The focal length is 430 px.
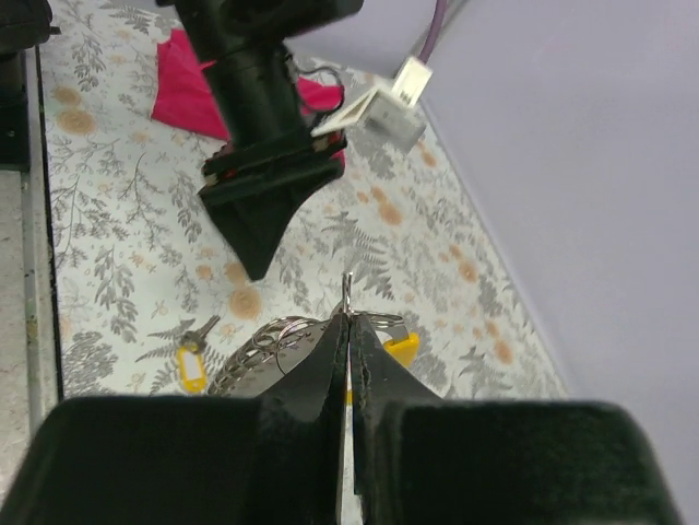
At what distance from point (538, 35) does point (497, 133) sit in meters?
0.181

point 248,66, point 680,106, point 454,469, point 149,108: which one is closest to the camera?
point 454,469

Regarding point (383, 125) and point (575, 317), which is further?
point (575, 317)

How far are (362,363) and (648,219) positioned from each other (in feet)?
2.337

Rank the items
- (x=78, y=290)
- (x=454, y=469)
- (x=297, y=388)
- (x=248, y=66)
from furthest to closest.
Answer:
(x=78, y=290) → (x=248, y=66) → (x=297, y=388) → (x=454, y=469)

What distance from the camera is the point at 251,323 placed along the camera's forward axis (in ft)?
1.597

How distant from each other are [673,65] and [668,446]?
22.14 inches

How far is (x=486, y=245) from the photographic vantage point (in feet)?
2.698

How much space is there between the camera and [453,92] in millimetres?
927

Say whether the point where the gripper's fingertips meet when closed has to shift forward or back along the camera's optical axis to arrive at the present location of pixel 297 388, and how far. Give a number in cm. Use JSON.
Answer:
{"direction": "back", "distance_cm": 6.8}

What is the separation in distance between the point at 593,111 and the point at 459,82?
308 mm

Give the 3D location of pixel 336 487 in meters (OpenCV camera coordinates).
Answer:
(-0.002, 0.032, 0.062)

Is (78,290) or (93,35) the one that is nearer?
(78,290)

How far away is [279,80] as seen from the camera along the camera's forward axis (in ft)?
0.915

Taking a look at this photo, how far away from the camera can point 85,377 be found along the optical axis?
0.377 meters

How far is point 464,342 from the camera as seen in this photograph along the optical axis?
0.654 meters

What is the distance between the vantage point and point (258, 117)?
0.917 ft

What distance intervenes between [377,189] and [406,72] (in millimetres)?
431

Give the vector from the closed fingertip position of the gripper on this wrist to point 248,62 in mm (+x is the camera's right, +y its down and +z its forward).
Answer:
(-65, -146, 116)

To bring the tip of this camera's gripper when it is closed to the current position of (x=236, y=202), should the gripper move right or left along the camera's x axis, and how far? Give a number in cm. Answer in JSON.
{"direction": "left", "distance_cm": 8.0}

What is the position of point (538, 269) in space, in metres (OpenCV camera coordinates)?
(0.344, 0.004, 0.789)

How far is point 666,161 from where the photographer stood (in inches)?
24.44

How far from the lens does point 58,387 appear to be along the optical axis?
364mm

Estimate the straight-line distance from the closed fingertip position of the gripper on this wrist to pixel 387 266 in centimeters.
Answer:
50.2

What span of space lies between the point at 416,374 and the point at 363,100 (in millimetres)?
396

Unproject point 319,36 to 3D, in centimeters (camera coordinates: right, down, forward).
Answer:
(-7.0, -47.5, 87.5)

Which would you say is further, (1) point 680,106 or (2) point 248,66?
(1) point 680,106
